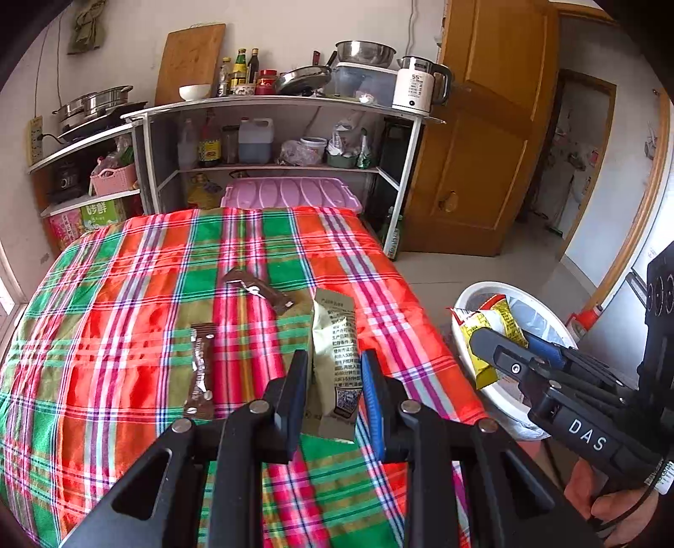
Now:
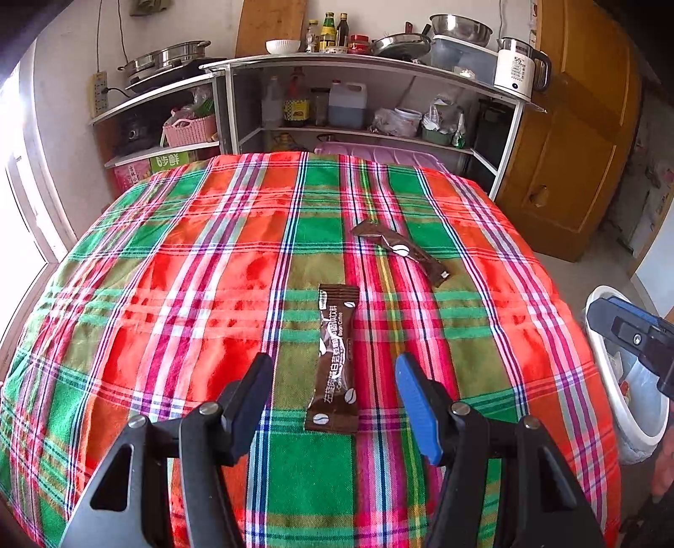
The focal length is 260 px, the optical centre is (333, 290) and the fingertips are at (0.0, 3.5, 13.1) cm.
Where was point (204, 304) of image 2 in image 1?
[124, 345]
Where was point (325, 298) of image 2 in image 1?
[195, 333]
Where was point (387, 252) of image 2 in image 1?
[246, 292]
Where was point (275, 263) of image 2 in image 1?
[168, 311]
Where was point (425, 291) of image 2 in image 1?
[270, 319]
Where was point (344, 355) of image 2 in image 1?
[204, 370]
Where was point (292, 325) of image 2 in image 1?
[178, 354]
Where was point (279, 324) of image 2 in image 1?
[169, 354]
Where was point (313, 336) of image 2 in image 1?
[189, 360]
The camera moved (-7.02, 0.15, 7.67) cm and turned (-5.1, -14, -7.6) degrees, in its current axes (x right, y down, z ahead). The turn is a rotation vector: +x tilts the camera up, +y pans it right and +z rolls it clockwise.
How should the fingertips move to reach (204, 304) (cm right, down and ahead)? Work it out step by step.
In image 1: (124, 345)
Lens distortion: too large to triangulate
Depth ~ 16.8 cm
Right of the camera ~ -9.2 cm
Down from the camera ~ 1.0 cm
Offset = (right, down, depth) - fingertips = (-9.2, 1.0, 16.8) - (0.0, 3.5, 13.1) = (-9.2, -2.5, 3.7) cm
Between the fingers? no
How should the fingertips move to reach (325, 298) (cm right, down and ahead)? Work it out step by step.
In image 1: (195, 333)
Lens distortion: too large to triangulate
Depth ~ 16.7 cm
Right of the camera = (x - centre x) * depth / focal length = (325 - 333) * 16.7 / 260 = -0.5 cm
Down from the camera = (y - centre y) * depth / focal length = (298 - 290) * 16.7 / 260 = 0.5 cm
Offset = (right, down, depth) - fingertips = (-0.5, 0.5, 16.7) - (0.0, 3.5, 13.1) = (-0.5, -3.0, 3.6) cm
Between the fingers? no
